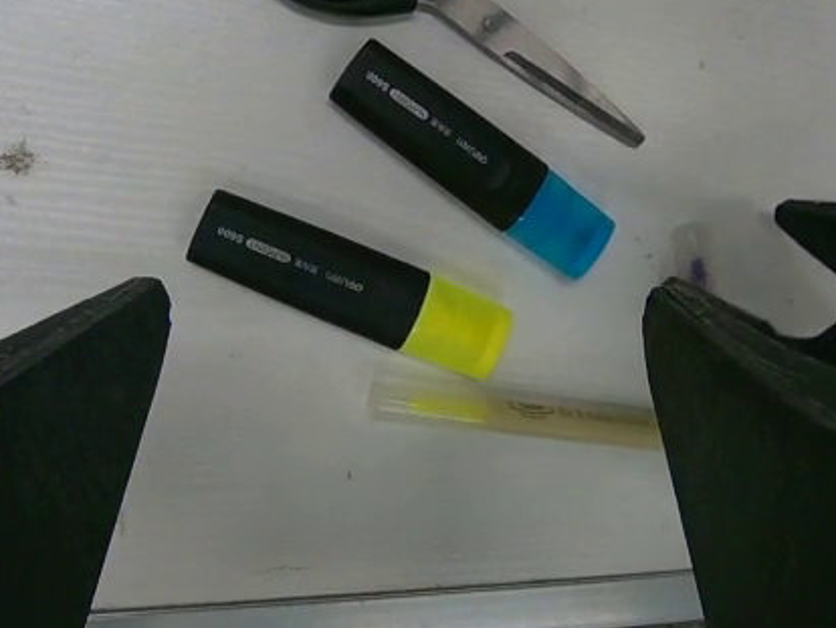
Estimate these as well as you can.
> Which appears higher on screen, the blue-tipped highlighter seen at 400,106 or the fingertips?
The blue-tipped highlighter seen at 400,106
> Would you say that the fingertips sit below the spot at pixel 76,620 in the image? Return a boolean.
False
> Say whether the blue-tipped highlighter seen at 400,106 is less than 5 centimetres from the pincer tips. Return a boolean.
False
